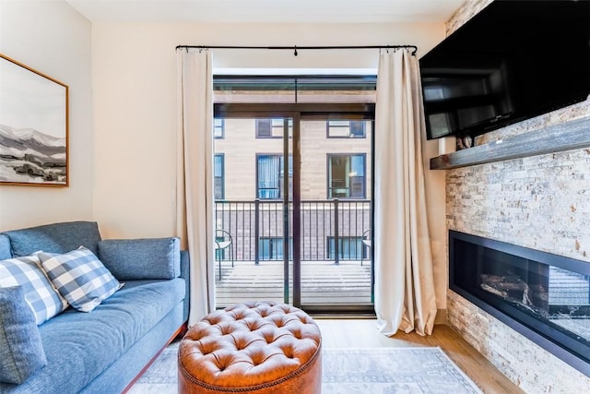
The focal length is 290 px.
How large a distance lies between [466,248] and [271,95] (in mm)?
2158

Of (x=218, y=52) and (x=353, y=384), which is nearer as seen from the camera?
(x=353, y=384)

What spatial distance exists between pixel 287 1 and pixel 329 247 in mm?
2324

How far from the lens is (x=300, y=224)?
2811 mm

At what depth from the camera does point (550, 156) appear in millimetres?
1522

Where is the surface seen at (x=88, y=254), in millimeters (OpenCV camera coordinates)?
(-1362, 376, 1908)

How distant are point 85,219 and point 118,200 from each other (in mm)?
293

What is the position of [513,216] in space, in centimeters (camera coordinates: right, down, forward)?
(136, 12, 179)

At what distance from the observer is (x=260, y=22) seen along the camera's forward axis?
2.57m

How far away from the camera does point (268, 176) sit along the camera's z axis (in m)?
2.86

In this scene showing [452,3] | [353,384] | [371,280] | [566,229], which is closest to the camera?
[566,229]

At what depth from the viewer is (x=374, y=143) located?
274cm

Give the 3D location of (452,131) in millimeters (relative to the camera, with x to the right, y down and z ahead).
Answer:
(1153, -480, 2127)

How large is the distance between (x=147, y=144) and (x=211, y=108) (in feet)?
2.26

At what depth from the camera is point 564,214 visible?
1452 mm

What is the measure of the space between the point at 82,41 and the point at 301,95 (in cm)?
193

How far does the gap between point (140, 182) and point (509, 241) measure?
2873 millimetres

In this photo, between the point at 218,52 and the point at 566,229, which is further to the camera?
the point at 218,52

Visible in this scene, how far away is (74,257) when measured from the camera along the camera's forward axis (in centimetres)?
178

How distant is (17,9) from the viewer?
6.29ft

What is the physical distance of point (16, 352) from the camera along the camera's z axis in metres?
1.03

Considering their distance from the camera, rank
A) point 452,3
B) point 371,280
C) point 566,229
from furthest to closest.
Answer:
point 371,280
point 452,3
point 566,229

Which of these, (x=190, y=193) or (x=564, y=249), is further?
(x=190, y=193)
